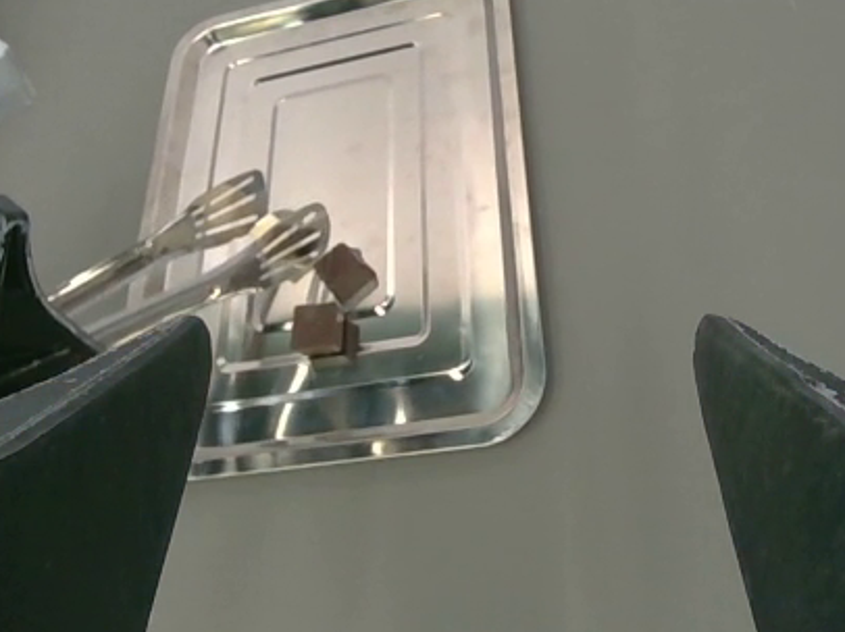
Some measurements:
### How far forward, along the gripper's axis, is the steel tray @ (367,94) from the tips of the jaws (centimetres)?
33.9 cm

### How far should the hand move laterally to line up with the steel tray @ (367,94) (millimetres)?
65 mm left

